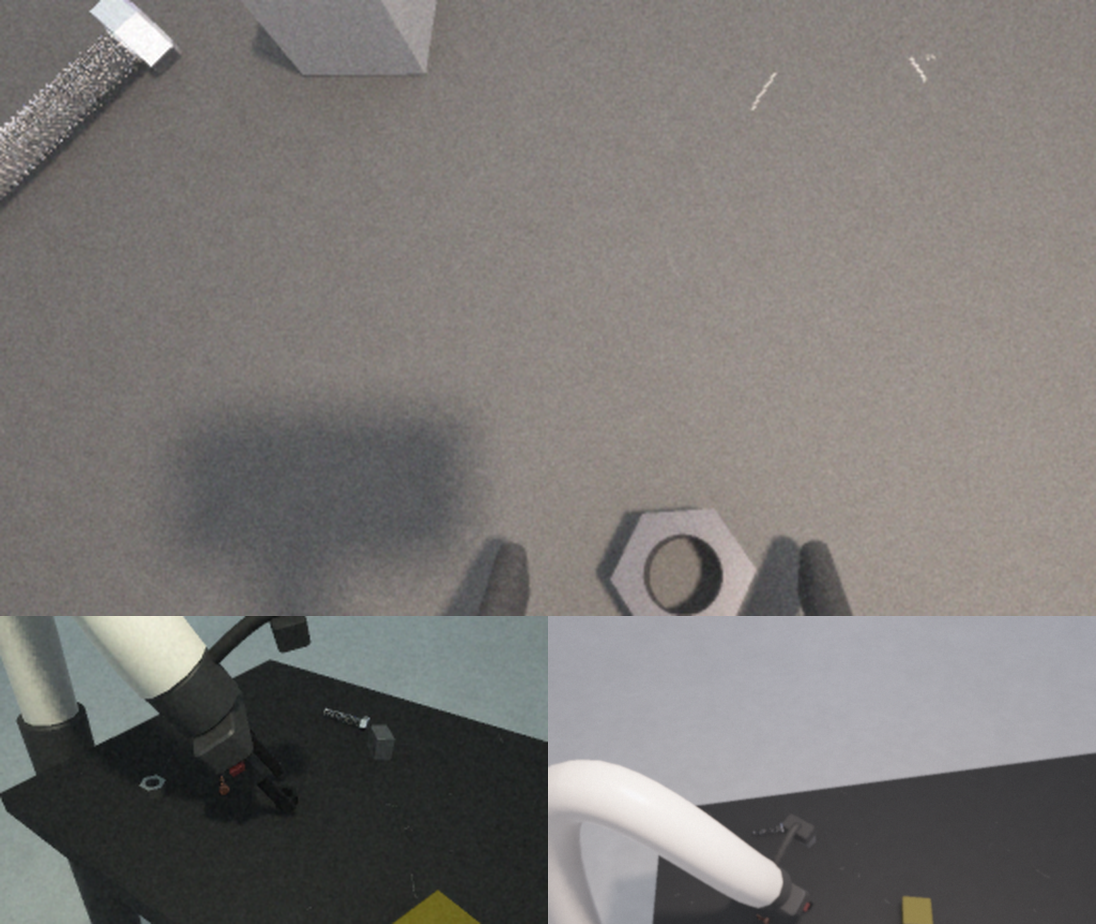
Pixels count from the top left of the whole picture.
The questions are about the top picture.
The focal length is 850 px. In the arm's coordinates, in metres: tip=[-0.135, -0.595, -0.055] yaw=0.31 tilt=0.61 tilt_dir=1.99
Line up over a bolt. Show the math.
Bolt: at (67, 101)
Spot straight below the gripper: (666, 569)
Gap right in the picture ≈ -0.154 m
Gap up in the picture ≈ 0.120 m
Picture right, in the arm's axes = (cos(yaw), sin(yaw)) = (cos(0.31), sin(0.31)) = (0.952, 0.305)
Picture up, in the arm's axes = (-sin(yaw), cos(yaw)) = (-0.305, 0.952)
Move = gap right × picture right + gap up × picture up = -0.154 × (0.952, 0.305) + 0.120 × (-0.305, 0.952) = (-0.183, 0.067) m
Goal = tip + move = (-0.135, -0.595) + (-0.183, 0.067) = (-0.318, -0.528) m
Length of the move = √((-0.183)² + 0.067²) = 0.195 m
Lined up before moving (within 0.02 m)? 0.195 ≥ 0.02, so no
